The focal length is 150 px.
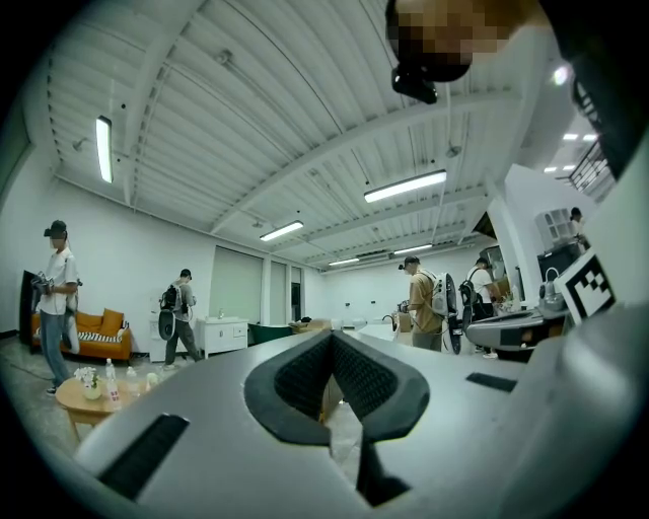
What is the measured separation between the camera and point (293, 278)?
5.239 m

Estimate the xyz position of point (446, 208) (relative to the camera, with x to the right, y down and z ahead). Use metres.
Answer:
(2.560, -1.058, 2.766)

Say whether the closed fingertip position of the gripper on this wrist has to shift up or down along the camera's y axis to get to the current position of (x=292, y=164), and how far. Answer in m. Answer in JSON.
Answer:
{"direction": "up", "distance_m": 1.196}

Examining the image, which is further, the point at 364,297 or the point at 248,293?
the point at 364,297

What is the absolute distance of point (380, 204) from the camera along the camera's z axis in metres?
2.700

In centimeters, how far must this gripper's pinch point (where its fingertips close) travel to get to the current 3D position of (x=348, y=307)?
571.3

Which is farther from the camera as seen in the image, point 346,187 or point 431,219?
point 431,219

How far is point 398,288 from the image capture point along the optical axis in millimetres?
4864

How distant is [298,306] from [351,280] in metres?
2.146

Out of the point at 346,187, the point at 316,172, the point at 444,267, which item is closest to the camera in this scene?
the point at 316,172

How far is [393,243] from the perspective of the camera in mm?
4284

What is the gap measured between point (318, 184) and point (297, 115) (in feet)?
3.470

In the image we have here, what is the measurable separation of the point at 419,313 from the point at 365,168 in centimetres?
193.4

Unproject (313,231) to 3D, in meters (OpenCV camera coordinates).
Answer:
(-0.352, -0.620, 3.685)

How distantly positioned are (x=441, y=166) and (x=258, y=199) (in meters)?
2.753

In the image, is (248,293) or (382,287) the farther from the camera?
(382,287)

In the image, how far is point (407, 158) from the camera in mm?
1698

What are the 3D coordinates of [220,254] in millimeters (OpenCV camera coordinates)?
(-2635, -52, 3309)

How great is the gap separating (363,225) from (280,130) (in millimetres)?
2284

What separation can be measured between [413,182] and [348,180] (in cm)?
91.0

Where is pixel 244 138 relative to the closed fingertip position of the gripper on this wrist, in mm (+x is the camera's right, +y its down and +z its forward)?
(-927, -1364, 1209)

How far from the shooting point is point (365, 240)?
14.457 ft

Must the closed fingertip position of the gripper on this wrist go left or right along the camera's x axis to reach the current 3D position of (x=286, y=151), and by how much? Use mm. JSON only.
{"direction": "left", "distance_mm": 504}

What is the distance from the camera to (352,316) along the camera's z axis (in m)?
5.346

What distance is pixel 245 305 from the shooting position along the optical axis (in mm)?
3643

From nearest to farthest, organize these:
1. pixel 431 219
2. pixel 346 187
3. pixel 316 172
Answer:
1. pixel 316 172
2. pixel 346 187
3. pixel 431 219

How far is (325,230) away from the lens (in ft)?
11.753
